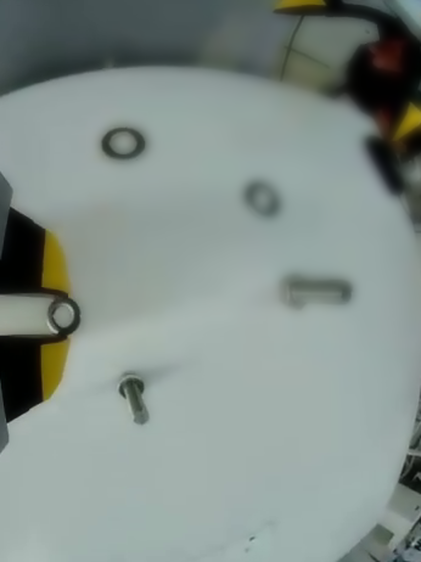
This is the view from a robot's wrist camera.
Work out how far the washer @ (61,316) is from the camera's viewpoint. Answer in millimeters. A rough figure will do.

113

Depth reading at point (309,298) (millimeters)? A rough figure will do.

206

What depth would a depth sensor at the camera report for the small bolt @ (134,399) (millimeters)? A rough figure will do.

140

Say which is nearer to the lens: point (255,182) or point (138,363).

point (138,363)

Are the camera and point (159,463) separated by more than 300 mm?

no

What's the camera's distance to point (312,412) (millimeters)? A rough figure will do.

250

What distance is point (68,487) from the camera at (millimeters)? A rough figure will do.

143

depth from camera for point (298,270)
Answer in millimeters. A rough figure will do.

243

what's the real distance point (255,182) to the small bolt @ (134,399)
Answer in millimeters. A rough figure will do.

208

